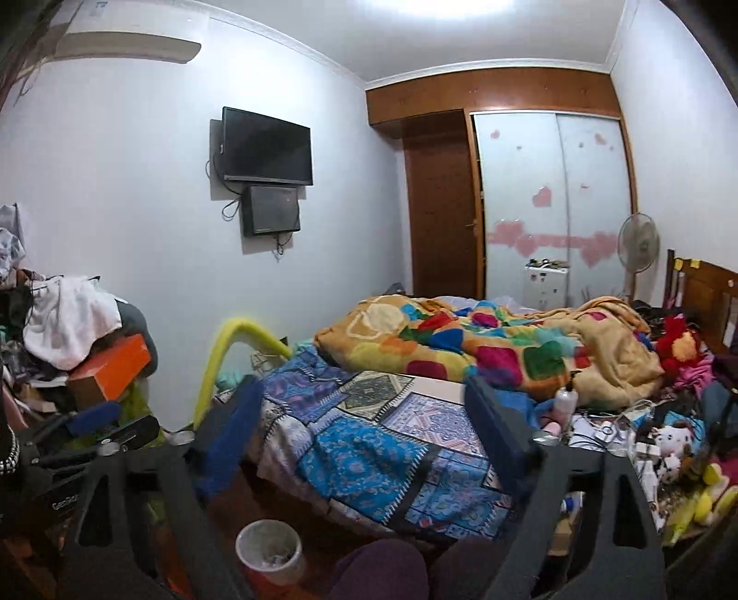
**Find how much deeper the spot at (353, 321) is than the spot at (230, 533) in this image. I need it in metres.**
About 0.51 metres

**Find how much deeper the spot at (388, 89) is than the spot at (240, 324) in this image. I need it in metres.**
About 0.83 metres

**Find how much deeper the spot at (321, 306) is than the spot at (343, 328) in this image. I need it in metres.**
About 0.95 metres

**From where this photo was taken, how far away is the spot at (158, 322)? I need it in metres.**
About 1.08 metres

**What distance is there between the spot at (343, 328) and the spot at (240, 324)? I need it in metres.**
About 0.64 metres

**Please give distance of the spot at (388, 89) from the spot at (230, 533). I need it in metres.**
About 3.50 metres

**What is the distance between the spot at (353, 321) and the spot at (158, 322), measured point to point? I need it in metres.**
About 0.91 metres

